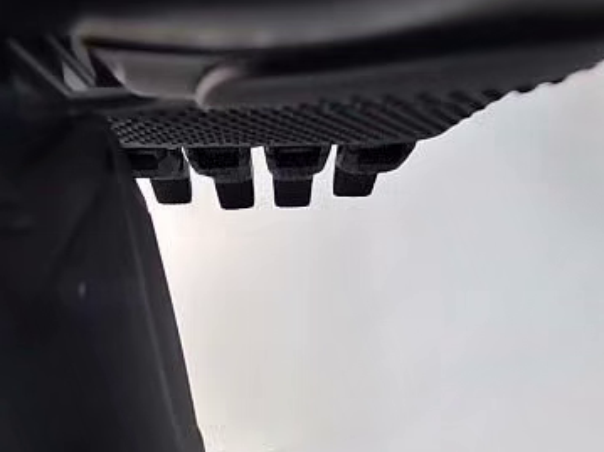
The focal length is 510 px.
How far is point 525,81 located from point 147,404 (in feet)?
0.184

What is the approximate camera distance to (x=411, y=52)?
0.156ft

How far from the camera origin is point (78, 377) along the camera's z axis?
0.152ft

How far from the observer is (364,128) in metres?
0.069

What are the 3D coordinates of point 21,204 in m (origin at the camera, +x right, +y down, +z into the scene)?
(-0.025, -0.002, 0.042)

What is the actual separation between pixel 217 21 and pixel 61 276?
26 millimetres

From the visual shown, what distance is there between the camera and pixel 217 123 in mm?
66

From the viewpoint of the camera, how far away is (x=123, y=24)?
0.139ft

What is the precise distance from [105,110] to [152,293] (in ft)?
0.066

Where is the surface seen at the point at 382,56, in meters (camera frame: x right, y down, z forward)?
(0.007, -0.015, 0.048)

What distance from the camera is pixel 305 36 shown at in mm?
45

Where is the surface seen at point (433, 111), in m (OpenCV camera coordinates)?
(0.015, -0.013, 0.064)

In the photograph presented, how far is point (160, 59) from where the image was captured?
0.046 meters

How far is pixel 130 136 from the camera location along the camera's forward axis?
65 millimetres

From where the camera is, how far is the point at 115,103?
50 millimetres
